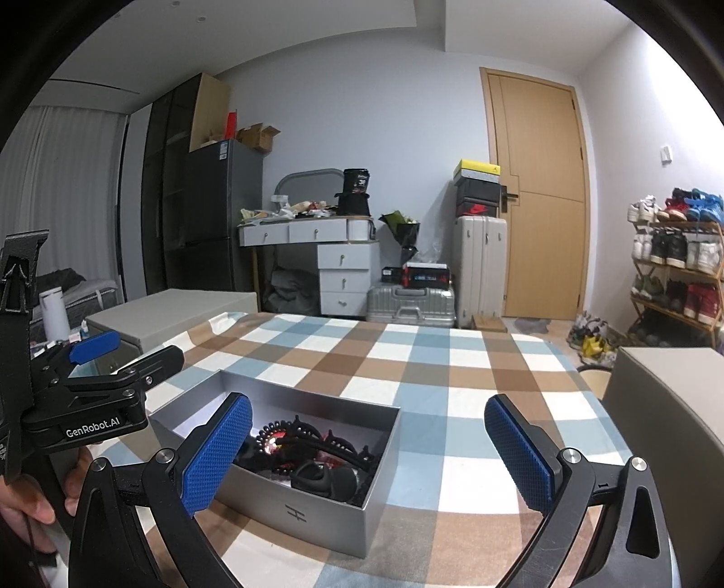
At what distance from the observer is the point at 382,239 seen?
6.623 ft

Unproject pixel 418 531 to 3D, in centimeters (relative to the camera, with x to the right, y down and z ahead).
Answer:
(3.4, 14.9, 14.7)

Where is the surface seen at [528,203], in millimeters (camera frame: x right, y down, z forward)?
(1233, -859, 1790)

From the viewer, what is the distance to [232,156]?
164.5 centimetres

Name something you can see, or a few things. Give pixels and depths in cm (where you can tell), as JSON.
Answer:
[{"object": "silver box", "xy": [299, 520], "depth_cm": 12.8}, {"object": "tangled hair accessories", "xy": [317, 462]}]

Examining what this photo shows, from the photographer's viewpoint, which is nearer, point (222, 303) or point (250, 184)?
point (222, 303)

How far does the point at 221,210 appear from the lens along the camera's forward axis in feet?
5.68

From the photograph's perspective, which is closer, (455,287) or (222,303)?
(222,303)

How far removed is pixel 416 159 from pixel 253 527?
221.2cm

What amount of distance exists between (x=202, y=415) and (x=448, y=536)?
23.1 centimetres

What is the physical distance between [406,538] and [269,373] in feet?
0.97

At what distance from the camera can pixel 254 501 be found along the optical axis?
0.450 ft

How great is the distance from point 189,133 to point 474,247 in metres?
2.49

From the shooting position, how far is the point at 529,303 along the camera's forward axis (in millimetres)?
2004

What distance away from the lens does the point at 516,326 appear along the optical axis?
1840mm

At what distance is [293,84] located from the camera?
5.958 ft

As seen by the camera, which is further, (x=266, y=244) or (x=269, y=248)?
(x=269, y=248)

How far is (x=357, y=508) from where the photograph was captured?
0.11 metres
